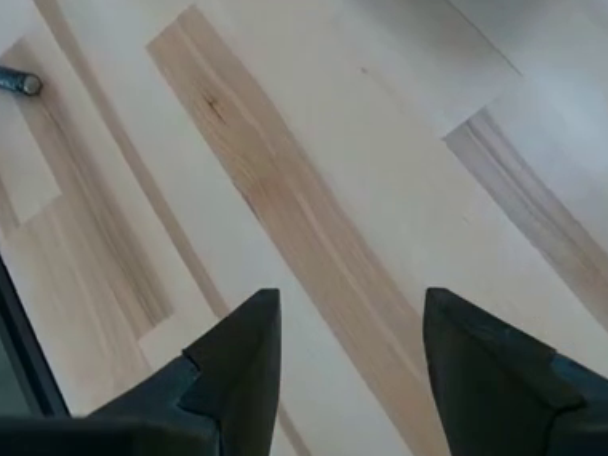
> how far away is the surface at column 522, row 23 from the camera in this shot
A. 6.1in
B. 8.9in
B. 8.9in
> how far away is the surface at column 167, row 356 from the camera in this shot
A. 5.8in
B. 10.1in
B. 10.1in
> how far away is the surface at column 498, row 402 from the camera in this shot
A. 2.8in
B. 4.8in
A. 2.8in
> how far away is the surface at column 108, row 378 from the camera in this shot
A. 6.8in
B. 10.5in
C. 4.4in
B. 10.5in
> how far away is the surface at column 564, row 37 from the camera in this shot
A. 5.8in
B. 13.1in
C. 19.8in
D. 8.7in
D. 8.7in
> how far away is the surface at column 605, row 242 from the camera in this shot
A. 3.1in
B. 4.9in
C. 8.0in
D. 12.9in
C. 8.0in
